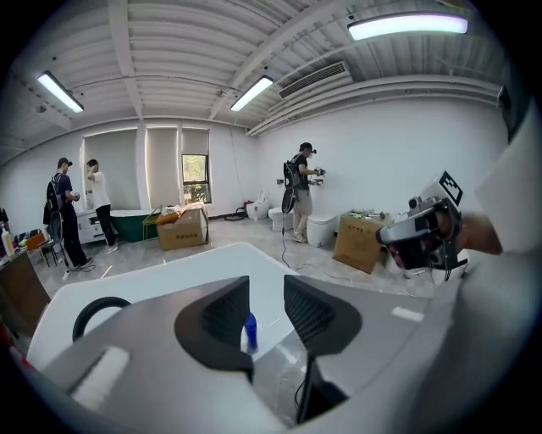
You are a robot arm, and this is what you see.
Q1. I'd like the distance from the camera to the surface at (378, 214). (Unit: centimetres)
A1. about 154.4 centimetres

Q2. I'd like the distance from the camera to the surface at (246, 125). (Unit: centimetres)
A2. about 320.1 centimetres

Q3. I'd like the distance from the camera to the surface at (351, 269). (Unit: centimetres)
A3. about 141.7 centimetres

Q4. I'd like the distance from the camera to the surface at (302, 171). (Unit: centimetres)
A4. about 187.2 centimetres

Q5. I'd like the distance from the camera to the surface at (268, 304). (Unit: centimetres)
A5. about 67.5 centimetres

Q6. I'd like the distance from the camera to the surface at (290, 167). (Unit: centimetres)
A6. about 194.2 centimetres

